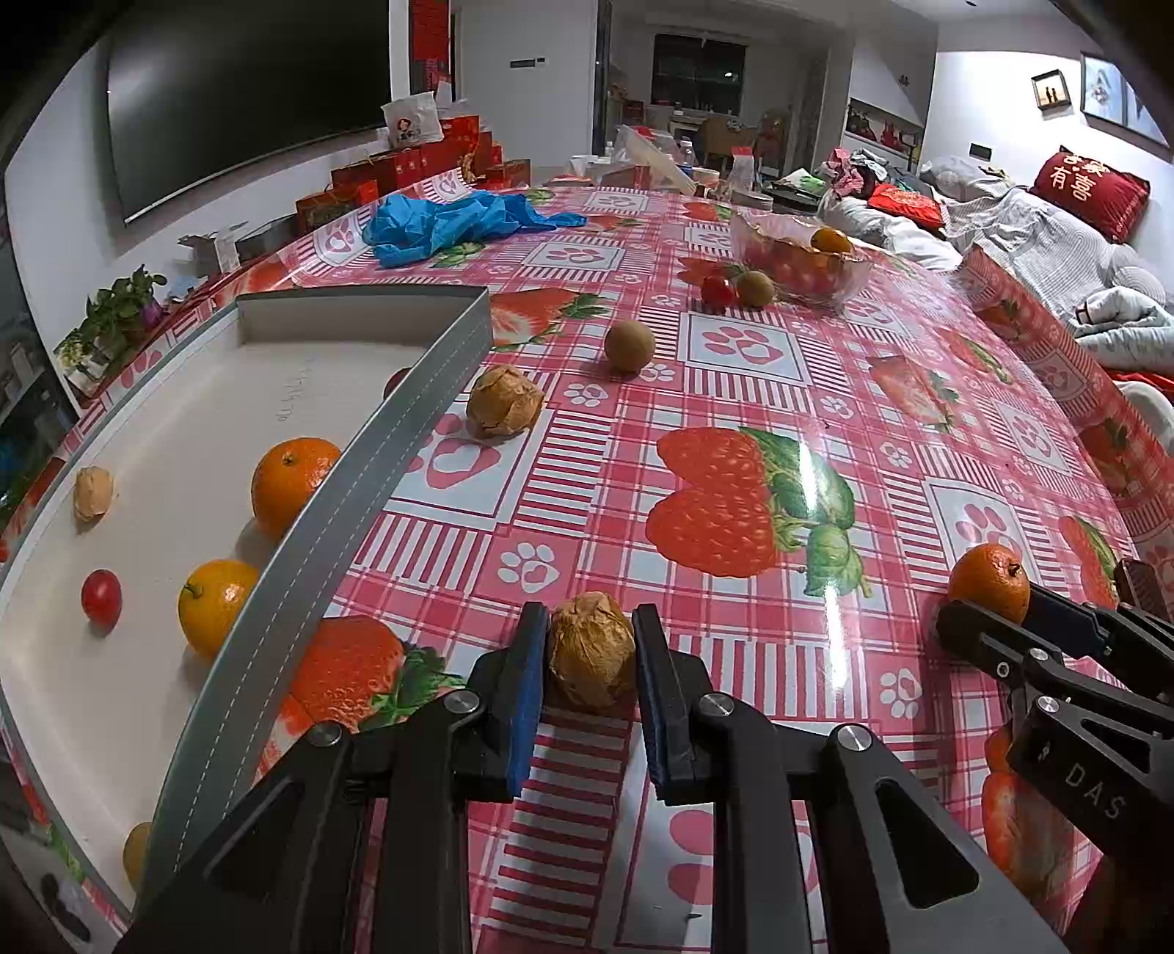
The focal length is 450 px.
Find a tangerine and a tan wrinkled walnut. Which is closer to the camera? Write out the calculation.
Tangerine: at (291, 472), depth: about 12.0 cm
Tan wrinkled walnut: at (503, 402), depth: about 17.0 cm
Depths: 12.0 < 17.0
Answer: tangerine
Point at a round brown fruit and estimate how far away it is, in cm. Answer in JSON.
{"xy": [629, 346], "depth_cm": 20.5}
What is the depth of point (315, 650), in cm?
11.8
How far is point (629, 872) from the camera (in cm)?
8.4
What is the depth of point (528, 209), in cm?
39.1
